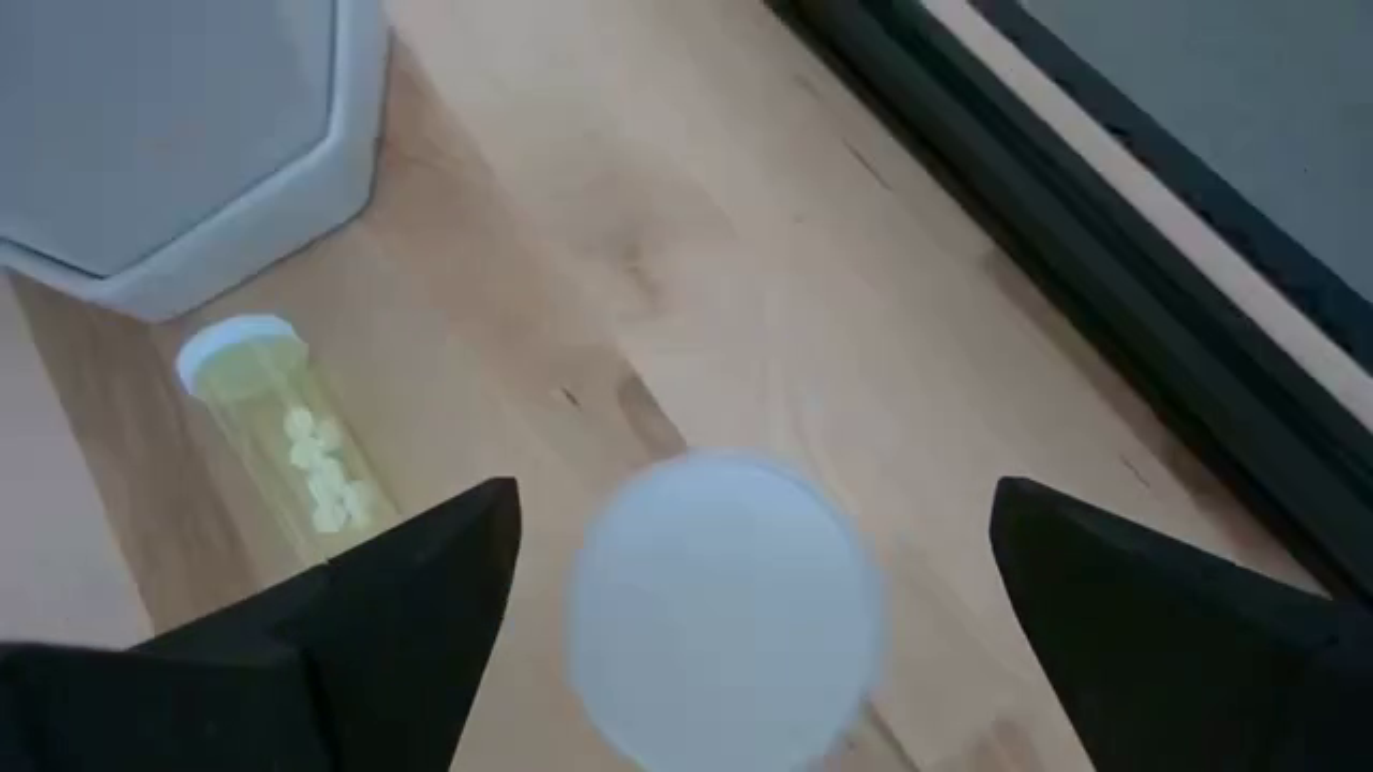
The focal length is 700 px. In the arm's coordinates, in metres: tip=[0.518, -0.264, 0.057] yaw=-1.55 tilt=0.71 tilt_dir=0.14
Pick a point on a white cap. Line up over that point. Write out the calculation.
White cap: pixel (726, 605)
Going straight down, the gripper lands at: (765, 508)
Offset right in the picture: about -0.005 m
Offset up in the picture: about -0.015 m
Picture right, in the arm's axes = (cos(yaw), sin(yaw)) = (cos(-1.55), sin(-1.55)) = (0.021, -1.000)
Picture up, in the arm's axes = (-sin(yaw), cos(yaw)) = (1.000, 0.021)
Move = offset right * picture right + offset up * picture up = -0.005 * (0.021, -1.000) + (-0.015) * (1.000, 0.021) = (-0.015, 0.005) m
Goal = tip + move = (0.518, -0.264) + (-0.015, 0.005) = (0.503, -0.259) m
Length of the move = sqrt((-0.015)^2 + 0.005^2) = 0.016 m
Already lined up (within 0.02 m)? 0.016 < 0.02, so yes
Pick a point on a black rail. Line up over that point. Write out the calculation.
Black rail: pixel (1075, 269)
Going straight down, the gripper lands at: (765, 508)
Offset right in the picture: about 0.073 m
Offset up in the picture: about 0.062 m
Picture right, in the arm's axes = (cos(yaw), sin(yaw)) = (cos(-1.55), sin(-1.55)) = (0.021, -1.000)
Picture up, in the arm's axes = (-sin(yaw), cos(yaw)) = (1.000, 0.021)
Move = offset right * picture right + offset up * picture up = 0.073 * (0.021, -1.000) + 0.062 * (1.000, 0.021) = (0.064, -0.072) m
Goal = tip + move = (0.518, -0.264) + (0.064, -0.072) = (0.582, -0.336) m
Length of the move = sqrt(0.064^2 + (-0.072)^2) = 0.096 m
Already lined up (within 0.02 m)? 0.096 >= 0.02, so no
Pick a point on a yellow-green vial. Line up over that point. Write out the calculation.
Yellow-green vial: pixel (290, 438)
Going straight down, the gripper lands at: (765, 508)
Offset right in the picture: about -0.120 m
Offset up in the picture: about 0.029 m
Picture right, in the arm's axes = (cos(yaw), sin(yaw)) = (cos(-1.55), sin(-1.55)) = (0.021, -1.000)
Picture up, in the arm's axes = (-sin(yaw), cos(yaw)) = (1.000, 0.021)
Move = offset right * picture right + offset up * picture up = -0.120 * (0.021, -1.000) + 0.029 * (1.000, 0.021) = (0.026, 0.121) m
Goal = tip + move = (0.518, -0.264) + (0.026, 0.121) = (0.544, -0.143) m
Length of the move = sqrt(0.026^2 + 0.121^2) = 0.124 m
Already lined up (within 0.02 m)? 0.124 >= 0.02, so no
